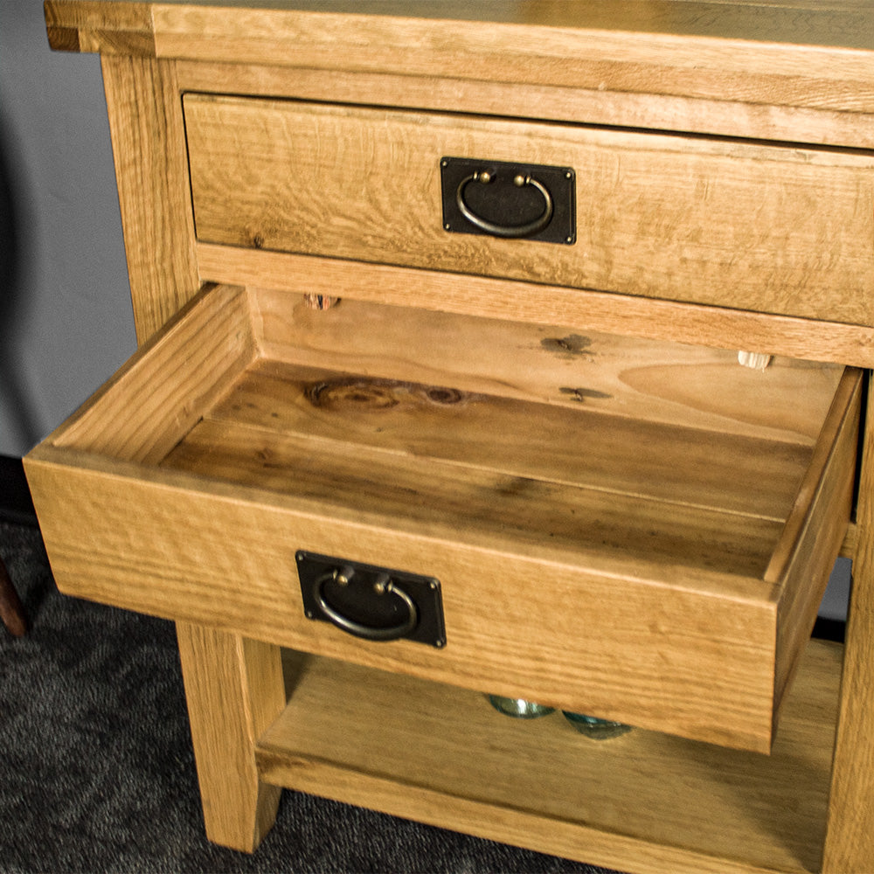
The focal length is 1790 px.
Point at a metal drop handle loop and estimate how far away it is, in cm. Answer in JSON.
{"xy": [360, 626], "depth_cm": 116.8}
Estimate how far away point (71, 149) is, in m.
1.801
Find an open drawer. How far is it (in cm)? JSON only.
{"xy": [472, 494], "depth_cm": 127.1}
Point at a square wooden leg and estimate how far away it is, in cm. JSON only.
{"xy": [231, 729], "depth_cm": 147.3}
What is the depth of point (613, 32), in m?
1.115
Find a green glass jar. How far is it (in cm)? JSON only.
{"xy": [595, 726], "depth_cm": 147.7}
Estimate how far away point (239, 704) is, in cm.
145.2
